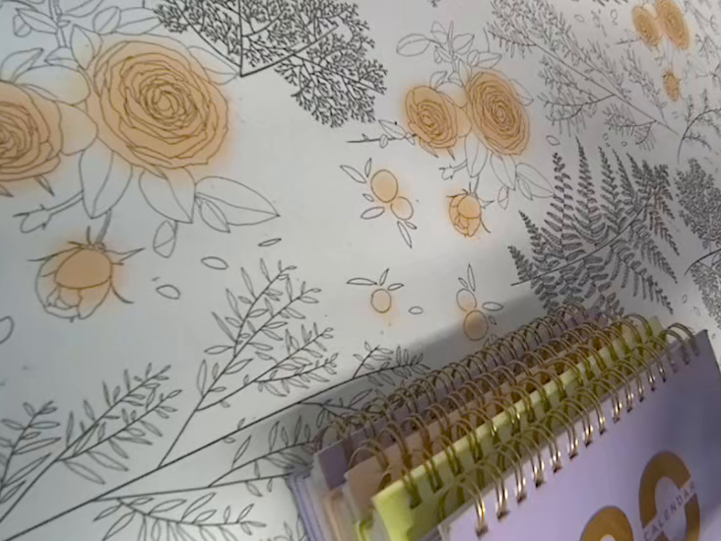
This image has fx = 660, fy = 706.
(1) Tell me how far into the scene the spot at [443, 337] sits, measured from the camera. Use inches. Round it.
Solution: 10
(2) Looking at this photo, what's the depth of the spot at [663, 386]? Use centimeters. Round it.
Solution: 23
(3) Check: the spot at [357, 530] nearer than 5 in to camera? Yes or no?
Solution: No
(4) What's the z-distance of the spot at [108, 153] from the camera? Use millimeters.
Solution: 206
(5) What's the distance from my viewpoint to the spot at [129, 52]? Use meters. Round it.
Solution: 0.22
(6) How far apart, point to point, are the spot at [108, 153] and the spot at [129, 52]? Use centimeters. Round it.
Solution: 3
